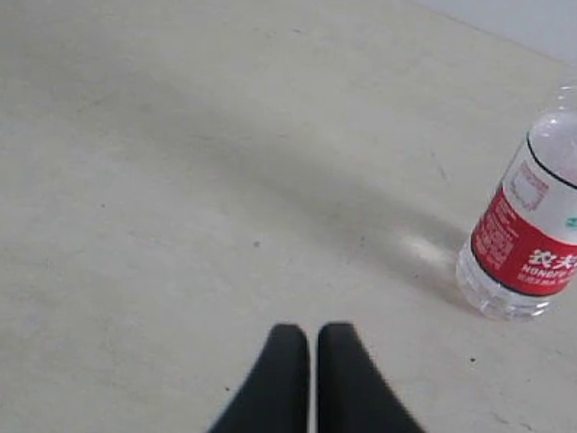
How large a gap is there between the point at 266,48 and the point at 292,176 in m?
0.151

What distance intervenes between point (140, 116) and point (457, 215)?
0.780ft

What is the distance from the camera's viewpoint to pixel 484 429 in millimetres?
396

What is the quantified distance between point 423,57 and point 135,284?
34.8 centimetres

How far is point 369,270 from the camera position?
0.458 m

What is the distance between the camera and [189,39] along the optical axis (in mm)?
591

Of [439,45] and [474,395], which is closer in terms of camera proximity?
[474,395]

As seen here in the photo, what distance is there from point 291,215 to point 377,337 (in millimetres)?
103

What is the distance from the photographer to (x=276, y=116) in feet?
1.785

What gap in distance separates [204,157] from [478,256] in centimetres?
19.9

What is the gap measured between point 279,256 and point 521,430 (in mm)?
172

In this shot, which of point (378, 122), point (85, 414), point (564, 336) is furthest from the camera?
point (378, 122)

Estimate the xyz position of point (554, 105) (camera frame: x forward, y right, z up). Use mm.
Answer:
(370, 140, 58)

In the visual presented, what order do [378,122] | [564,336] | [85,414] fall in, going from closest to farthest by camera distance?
[85,414] → [564,336] → [378,122]

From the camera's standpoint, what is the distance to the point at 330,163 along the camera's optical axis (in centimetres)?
52.0

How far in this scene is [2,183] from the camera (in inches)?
17.97

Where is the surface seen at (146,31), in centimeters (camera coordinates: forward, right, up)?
(58.8, -11.7, 15.2)

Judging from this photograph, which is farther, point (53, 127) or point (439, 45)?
point (439, 45)

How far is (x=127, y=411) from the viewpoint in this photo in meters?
0.372

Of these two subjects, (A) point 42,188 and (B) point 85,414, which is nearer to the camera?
(B) point 85,414

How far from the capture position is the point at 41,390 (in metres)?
0.373

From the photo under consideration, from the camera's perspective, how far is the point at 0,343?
1.267ft

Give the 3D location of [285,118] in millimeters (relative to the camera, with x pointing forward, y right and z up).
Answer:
(544, -2, 75)
